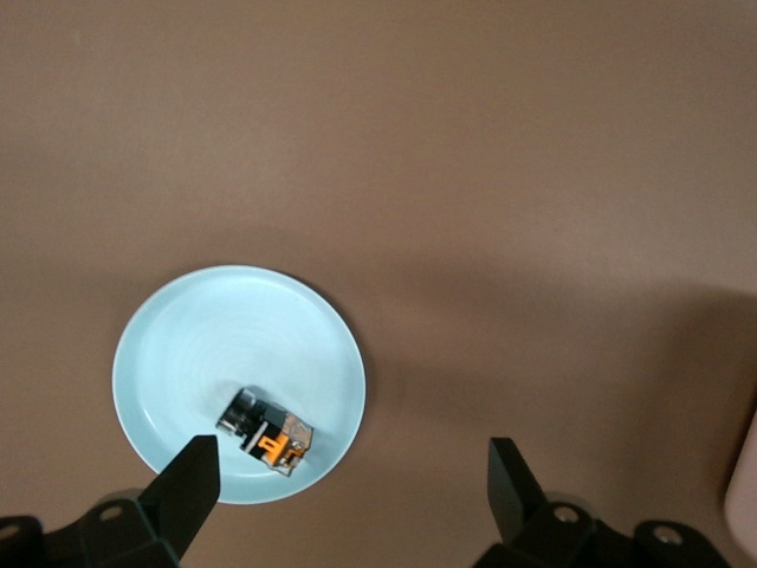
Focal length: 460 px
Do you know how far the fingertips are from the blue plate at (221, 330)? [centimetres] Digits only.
21.8
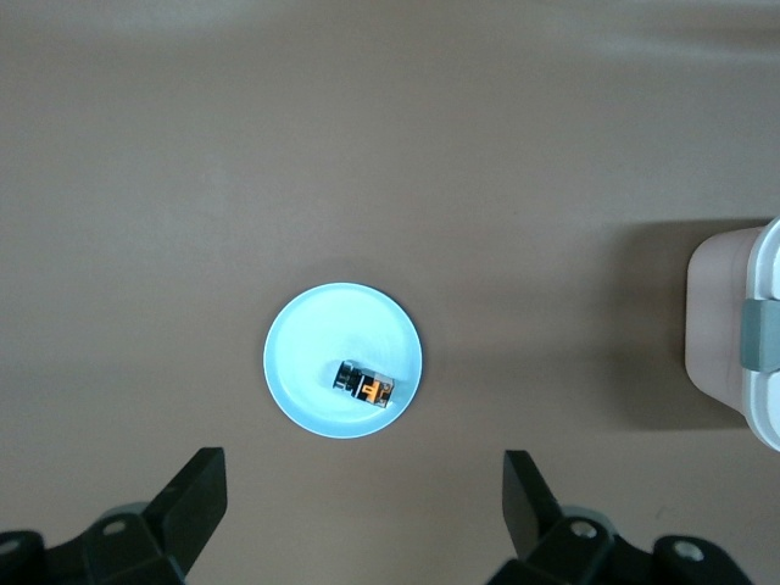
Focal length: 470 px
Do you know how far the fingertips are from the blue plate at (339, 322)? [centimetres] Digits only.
40.8
